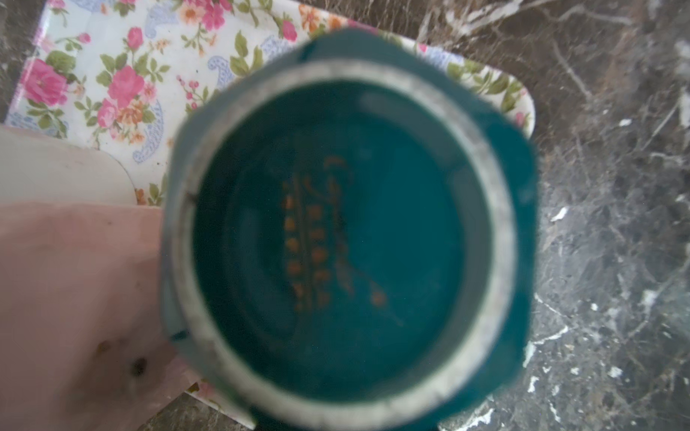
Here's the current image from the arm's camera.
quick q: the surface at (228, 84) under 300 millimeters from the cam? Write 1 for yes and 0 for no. 1
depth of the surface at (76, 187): Roughly 132 millimeters.
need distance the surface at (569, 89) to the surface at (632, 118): Roughly 35 millimeters.
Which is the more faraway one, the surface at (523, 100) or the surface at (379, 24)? The surface at (379, 24).
